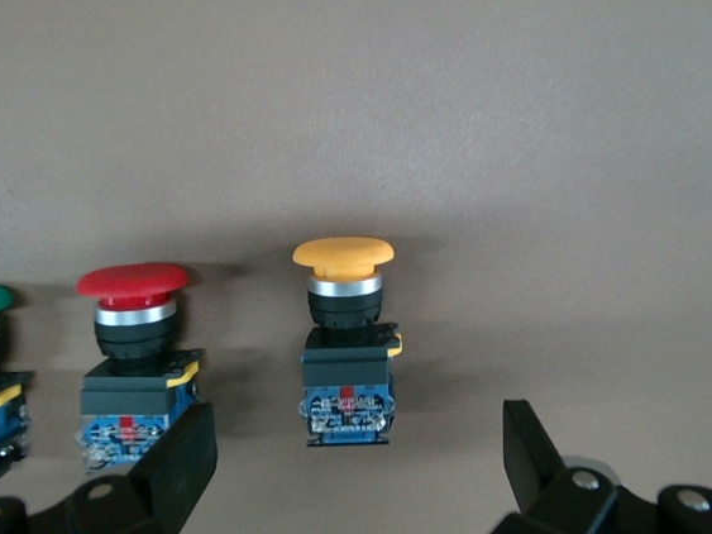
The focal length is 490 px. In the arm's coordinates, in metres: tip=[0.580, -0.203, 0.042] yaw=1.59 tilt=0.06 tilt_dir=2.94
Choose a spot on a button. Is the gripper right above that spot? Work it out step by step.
Button: at (343, 305)
Spot straight below the gripper: (361, 381)
Gap right in the picture: about -0.006 m
Gap up in the picture: about 0.029 m
Picture right, in the arm's axes = (cos(yaw), sin(yaw)) = (cos(1.59), sin(1.59)) = (-0.019, 1.000)
Picture up, in the arm's axes = (-sin(yaw), cos(yaw)) = (-1.000, -0.019)
Move = gap right * picture right + gap up * picture up = -0.006 * (-0.019, 1.000) + 0.029 * (-1.000, -0.019) = (-0.029, -0.007) m
New position = tip + move = (0.580, -0.203) + (-0.029, -0.007) = (0.551, -0.210) m
Length of the move = sqrt((-0.029)^2 + (-0.007)^2) = 0.030 m
Lined up (within 0.02 m)? 0.030 >= 0.02, so no
